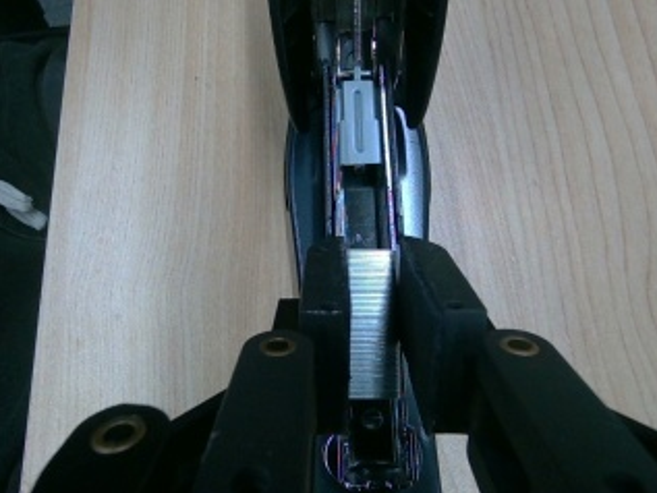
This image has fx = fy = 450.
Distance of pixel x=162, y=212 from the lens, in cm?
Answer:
Estimated at 17.7 centimetres.
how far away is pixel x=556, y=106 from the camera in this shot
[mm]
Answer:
I'd estimate 180 millimetres.
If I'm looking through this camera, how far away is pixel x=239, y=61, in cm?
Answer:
It's 19.4 centimetres away.
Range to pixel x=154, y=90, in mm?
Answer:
Estimated at 192 millimetres.
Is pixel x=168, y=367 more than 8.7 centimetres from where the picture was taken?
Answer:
yes
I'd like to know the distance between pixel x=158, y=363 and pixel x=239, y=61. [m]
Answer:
It comes to 0.128 metres.
